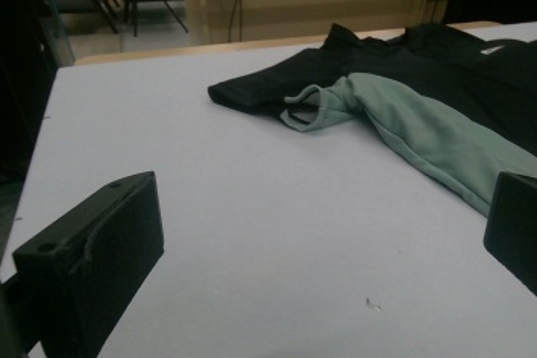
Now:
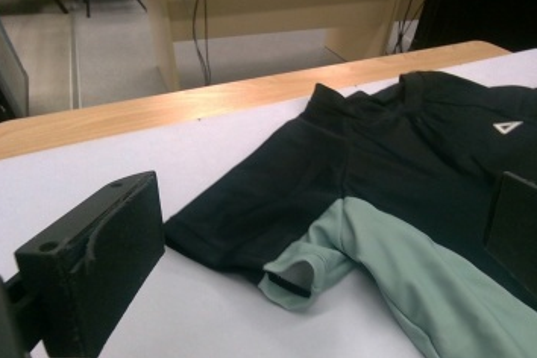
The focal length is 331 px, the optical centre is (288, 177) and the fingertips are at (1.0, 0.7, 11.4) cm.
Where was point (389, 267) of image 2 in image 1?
[375, 97]
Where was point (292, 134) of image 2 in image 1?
[309, 55]
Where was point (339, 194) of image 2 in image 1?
[344, 75]
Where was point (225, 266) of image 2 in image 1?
[255, 104]
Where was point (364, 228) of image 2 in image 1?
[360, 81]
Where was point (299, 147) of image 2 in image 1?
[315, 60]
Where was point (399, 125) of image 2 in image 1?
[399, 49]
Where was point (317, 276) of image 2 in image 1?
[322, 98]
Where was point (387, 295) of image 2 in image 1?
[374, 115]
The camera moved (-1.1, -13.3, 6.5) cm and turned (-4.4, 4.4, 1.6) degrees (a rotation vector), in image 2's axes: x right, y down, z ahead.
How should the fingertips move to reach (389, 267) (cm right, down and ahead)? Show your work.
In image 1: (375, 97)
Lens distortion: small
With the camera's turn undone = (375, 97) rotated by (4.4, -4.4, -1.6) degrees = (347, 69)
Shift in y = 69 - 267 = -198 px
Pixels from centre = 69 - 177 = -108 px
Depth = (focal length * move down - pixels from centre * move ahead) / shift = (331 * (-13.3) - (-108) * 6.5) / (-198) = (-4402.3 - (-702)) / (-198) = -3700.3 / (-198) = 18.7 cm
Right of the camera = (x - centre x) * depth / focal length = (389 - 288) * 18.7 / 331 = 5.7 cm
Down from the camera = (y - centre y) * depth / focal length = (267 - 177) * 18.7 / 331 = 5.1 cm
Offset = (right, down, depth) - fingertips = (5.7, 5.1, 18.7) - (1.0, 0.7, 11.4) = (4.7, 4.4, 7.3) cm
Between the fingers? no
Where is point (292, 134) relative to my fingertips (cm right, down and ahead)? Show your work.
In image 1: (309, 55)
Lens distortion: small
With the camera's turn undone = (309, 55) rotated by (4.4, -4.4, -1.6) degrees = (280, 25)
Shift in y = 25 - 134 = -109 px
Pixels from centre = 25 - 177 = -152 px
Depth = (focal length * move down - pixels from centre * move ahead) / shift = (331 * (-13.3) - (-152) * 6.5) / (-109) = (-4402.3 - (-988)) / (-109) = -3414.3 / (-109) = 31.3 cm
Right of the camera = (x - centre x) * depth / focal length = (292 - 288) * 31.3 / 331 = 0.4 cm
Down from the camera = (y - centre y) * depth / focal length = (134 - 177) * 31.3 / 331 = -4.1 cm
Offset = (right, down, depth) - fingertips = (0.4, -4.1, 31.3) - (1.0, 0.7, 11.4) = (-0.6, -4.8, 19.9) cm
Between the fingers? no
